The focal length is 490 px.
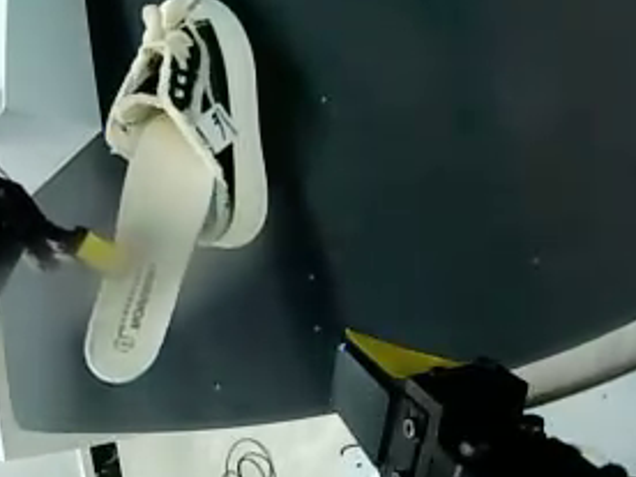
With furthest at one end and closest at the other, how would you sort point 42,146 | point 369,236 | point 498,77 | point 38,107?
point 42,146 > point 38,107 > point 369,236 > point 498,77

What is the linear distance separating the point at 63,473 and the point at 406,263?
1.730m

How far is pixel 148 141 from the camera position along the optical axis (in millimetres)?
384

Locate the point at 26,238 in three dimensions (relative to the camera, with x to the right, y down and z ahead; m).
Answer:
(-0.235, 0.005, 0.347)

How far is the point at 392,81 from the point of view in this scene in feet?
1.190

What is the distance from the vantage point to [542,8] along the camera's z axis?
0.969ft

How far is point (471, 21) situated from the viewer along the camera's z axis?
0.327 meters

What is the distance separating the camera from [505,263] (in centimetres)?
31.5

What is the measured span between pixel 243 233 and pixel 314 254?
0.215 feet

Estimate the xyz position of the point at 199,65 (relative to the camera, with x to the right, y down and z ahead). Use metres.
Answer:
(-0.099, -0.150, 0.394)

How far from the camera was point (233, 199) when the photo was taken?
395mm

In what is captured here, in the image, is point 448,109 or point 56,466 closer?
point 448,109

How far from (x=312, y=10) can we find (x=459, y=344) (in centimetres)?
30.1

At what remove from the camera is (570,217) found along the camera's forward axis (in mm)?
291

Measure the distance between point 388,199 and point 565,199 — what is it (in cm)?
13.5

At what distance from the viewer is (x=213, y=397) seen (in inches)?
17.44

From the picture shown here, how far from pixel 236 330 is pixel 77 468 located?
1.587m

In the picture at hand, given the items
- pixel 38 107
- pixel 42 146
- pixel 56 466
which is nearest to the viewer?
pixel 38 107

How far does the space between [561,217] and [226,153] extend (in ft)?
0.876

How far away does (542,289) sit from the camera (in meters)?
0.300

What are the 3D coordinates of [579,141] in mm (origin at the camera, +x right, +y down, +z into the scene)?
(180, -54, 288)

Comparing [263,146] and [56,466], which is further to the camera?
[56,466]
